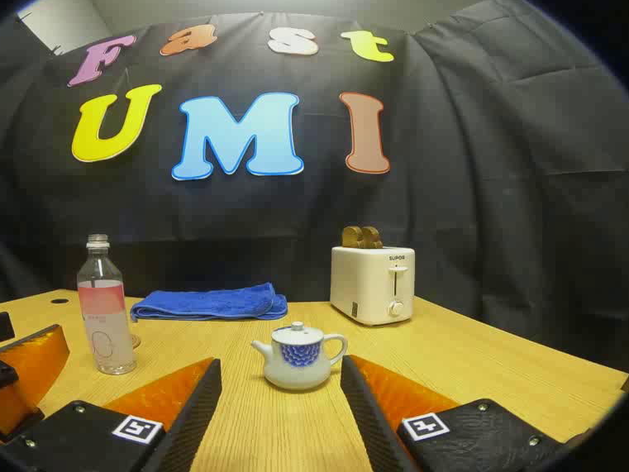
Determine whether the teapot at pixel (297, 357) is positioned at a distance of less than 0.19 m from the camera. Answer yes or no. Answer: no
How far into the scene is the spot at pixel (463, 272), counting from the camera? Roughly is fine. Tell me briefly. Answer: Somewhere near 0.73 m.
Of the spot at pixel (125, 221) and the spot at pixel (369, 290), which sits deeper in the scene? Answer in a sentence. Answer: The spot at pixel (125, 221) is the more distant one.
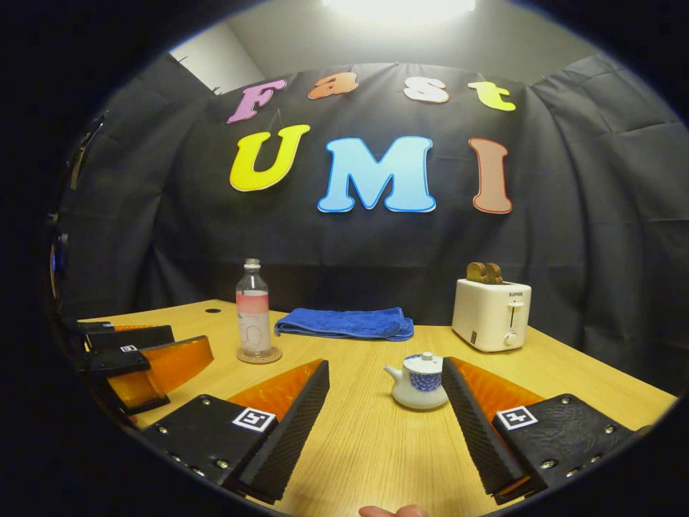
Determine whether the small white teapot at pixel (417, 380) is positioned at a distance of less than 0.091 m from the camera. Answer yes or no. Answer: no
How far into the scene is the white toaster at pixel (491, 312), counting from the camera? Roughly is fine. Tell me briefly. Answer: Somewhere near 0.38 m.
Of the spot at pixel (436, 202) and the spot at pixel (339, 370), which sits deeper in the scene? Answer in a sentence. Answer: The spot at pixel (436, 202) is the more distant one.
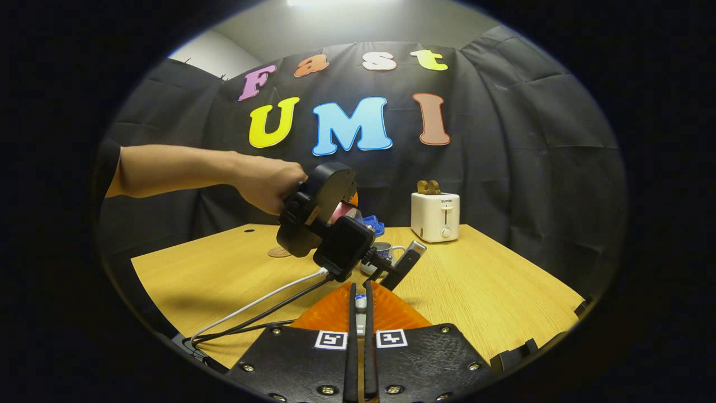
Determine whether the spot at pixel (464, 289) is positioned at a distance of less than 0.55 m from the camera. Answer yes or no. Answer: yes
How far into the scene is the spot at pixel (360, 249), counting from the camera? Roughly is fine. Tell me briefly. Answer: Somewhere near 0.18 m.
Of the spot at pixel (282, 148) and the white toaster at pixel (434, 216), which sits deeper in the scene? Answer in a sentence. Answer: The spot at pixel (282, 148) is the more distant one.
